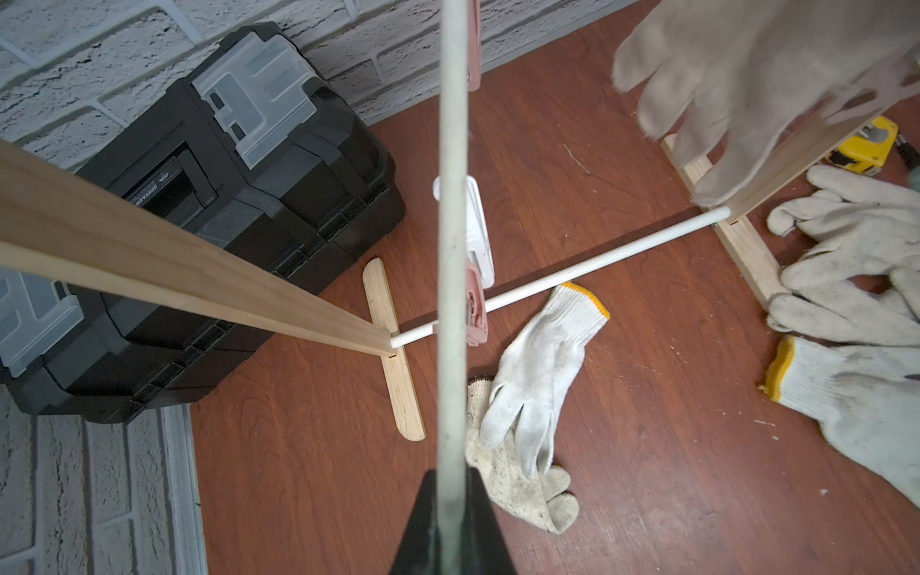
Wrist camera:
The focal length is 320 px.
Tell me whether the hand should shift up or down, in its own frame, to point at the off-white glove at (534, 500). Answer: down
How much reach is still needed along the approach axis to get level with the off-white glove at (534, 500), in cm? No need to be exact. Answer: 15
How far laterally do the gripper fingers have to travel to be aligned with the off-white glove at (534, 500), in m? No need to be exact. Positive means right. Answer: 0.09
